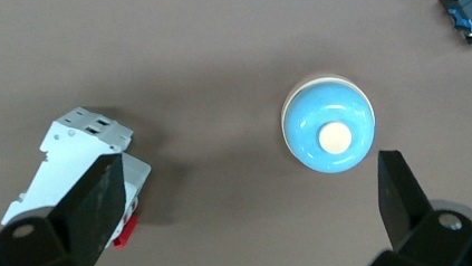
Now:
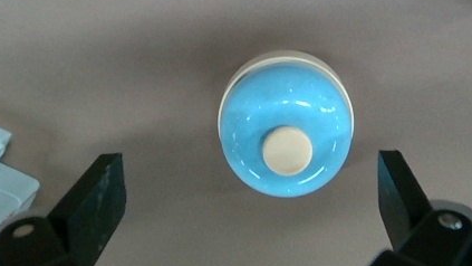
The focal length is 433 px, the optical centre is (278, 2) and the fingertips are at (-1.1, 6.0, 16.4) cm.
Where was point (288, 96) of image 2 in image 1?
[333, 103]
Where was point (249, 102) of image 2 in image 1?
[307, 107]
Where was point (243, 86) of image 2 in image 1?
[302, 97]
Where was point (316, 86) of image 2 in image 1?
[350, 97]
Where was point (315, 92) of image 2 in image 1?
[349, 100]
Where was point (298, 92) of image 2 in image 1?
[339, 100]
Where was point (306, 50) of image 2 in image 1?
[341, 74]
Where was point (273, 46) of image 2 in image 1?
[319, 70]
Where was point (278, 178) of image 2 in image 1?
[329, 156]
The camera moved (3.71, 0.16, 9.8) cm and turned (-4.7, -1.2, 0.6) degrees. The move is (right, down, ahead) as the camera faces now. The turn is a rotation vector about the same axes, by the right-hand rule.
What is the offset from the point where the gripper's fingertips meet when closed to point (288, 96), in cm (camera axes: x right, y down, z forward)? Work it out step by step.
Same point in image 1: (333, 103)
Lens distortion: small
Without the rotation = (333, 103) rotated by (4.7, 1.2, -0.6) degrees = (342, 66)
Shift in x = 342 − 288 = 54 px
Pixels from centre = 342 − 278 = 64 px
Depth = (focal length × move right − pixels from centre × move ahead) / shift = (433 × 3.71 − 64 × 9.8) / 54 = (1606.43 − 627.2) / 54 = 979.23 / 54 = 18.1 cm
Right of the camera = (x − centre x) × depth / focal length = (288 − 278) × 18.1 / 433 = 0.4 cm
Down from the camera = (y − centre y) × depth / focal length = (96 − 2) × 18.1 / 433 = 3.9 cm
From the fingertips = (right, down, depth) − fingertips = (0.4, 3.9, 18.1) − (-1.1, 6.0, 16.4) = (1.5, -2.1, 1.7) cm
Between the fingers? no
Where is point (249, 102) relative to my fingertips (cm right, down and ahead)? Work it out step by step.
Same point in image 1: (307, 107)
Lens distortion: small
Without the rotation = (307, 107) rotated by (4.7, 1.2, -0.6) degrees = (316, 70)
Shift in x = 316 − 249 = 67 px
Pixels from centre = 316 − 278 = 38 px
Depth = (focal length × move right − pixels from centre × move ahead) / shift = (433 × 3.71 − 38 × 9.8) / 67 = (1606.43 − 372.4) / 67 = 1234.03 / 67 = 18.4 cm
Right of the camera = (x − centre x) × depth / focal length = (249 − 278) × 18.4 / 433 = -1.2 cm
Down from the camera = (y − centre y) × depth / focal length = (102 − 2) × 18.4 / 433 = 4.2 cm
From the fingertips = (right, down, depth) − fingertips = (-1.2, 4.2, 18.4) − (-1.1, 6.0, 16.4) = (-0.1, -1.8, 2.0) cm
Between the fingers? no
